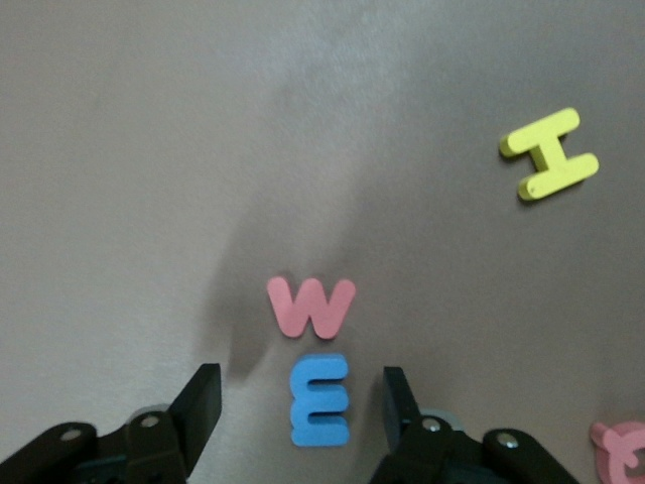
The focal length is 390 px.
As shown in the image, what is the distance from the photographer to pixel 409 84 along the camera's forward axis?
6.47 inches

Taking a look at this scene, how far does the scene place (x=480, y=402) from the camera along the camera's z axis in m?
0.168

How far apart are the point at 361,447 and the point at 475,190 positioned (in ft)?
0.396

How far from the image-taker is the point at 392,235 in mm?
166

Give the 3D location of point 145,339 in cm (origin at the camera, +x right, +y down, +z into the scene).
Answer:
(-7.7, 4.0, 16.6)

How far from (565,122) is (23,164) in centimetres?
22.6

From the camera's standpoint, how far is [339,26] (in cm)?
16.4

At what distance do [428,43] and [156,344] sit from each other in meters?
0.172

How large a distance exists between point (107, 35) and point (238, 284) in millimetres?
119

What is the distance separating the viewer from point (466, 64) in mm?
164

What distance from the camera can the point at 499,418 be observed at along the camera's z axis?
0.168 metres

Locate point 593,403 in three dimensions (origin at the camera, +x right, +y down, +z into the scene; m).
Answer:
(0.116, 0.068, 0.168)

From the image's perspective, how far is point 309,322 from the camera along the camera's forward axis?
6.55 inches

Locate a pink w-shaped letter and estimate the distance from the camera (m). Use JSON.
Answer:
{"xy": [311, 307], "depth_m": 0.159}

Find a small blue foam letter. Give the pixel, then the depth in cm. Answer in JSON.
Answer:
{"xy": [319, 400], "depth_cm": 16.0}

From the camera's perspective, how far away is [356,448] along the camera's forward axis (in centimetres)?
16.8

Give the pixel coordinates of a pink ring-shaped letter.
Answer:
(627,453)
